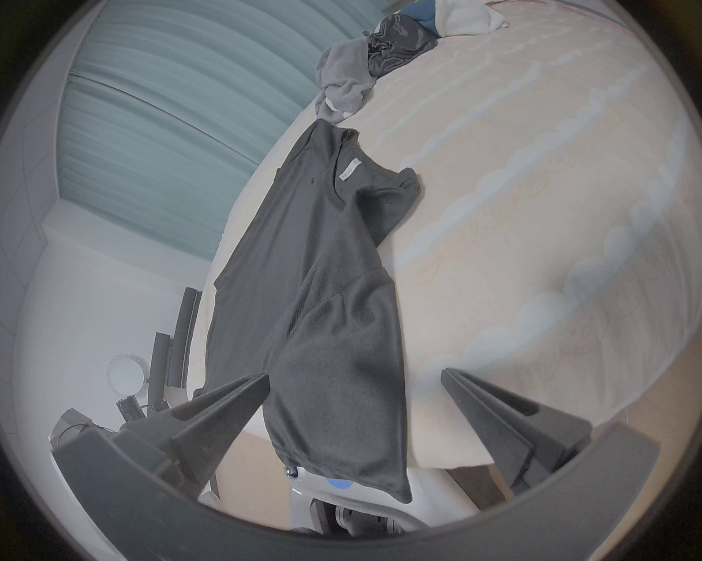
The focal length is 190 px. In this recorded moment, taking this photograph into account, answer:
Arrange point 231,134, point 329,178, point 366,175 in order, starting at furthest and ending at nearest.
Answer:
point 231,134
point 329,178
point 366,175

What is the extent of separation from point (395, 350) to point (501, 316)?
0.205 ft

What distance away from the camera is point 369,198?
15.6 cm

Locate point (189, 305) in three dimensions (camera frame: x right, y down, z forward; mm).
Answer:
(-1928, 295, 1836)

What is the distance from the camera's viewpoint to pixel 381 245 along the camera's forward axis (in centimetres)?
14.4

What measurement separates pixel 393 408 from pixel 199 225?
2.378 metres

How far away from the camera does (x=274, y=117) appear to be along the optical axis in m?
1.038

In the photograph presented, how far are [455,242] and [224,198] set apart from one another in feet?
6.571

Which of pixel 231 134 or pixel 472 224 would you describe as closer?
pixel 472 224

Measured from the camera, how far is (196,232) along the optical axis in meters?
1.738

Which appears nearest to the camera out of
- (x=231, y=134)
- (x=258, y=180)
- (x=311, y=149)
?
(x=311, y=149)

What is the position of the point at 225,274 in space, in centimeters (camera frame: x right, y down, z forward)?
(-36.1, -1.9, 49.0)

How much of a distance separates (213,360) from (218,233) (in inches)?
78.13

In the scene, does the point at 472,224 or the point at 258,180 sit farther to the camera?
the point at 258,180

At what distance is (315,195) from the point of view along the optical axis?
0.238 m

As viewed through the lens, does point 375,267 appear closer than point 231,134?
Yes

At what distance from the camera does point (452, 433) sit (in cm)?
7.4

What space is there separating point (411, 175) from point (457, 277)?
0.305ft

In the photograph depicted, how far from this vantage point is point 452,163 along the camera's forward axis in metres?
0.120

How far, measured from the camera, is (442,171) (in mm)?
124

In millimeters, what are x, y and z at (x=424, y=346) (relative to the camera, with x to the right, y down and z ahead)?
(42, 37, 100)

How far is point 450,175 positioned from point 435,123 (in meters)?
0.082

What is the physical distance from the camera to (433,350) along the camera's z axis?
0.096m
